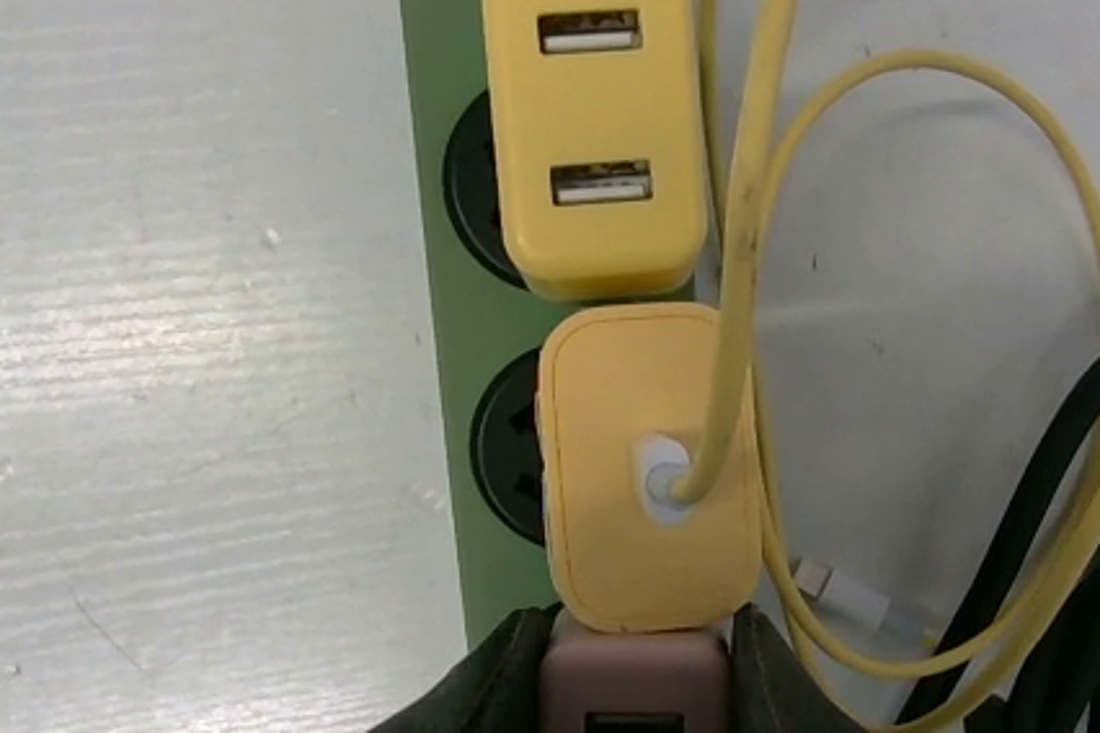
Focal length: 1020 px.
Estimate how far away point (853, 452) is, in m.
0.212
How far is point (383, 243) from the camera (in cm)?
19.3
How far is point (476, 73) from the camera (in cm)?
16.1
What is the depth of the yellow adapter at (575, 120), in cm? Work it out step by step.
Real size: about 2.5 cm
Edge pixels: (495, 128), (700, 110)
Size in the image = sqrt((700 - 495)^2 + (128 - 110)^2) = 206 px
Distance from the camera = focal length * real size / size in the image = 1020 * 2.5 / 206 = 12.4 cm
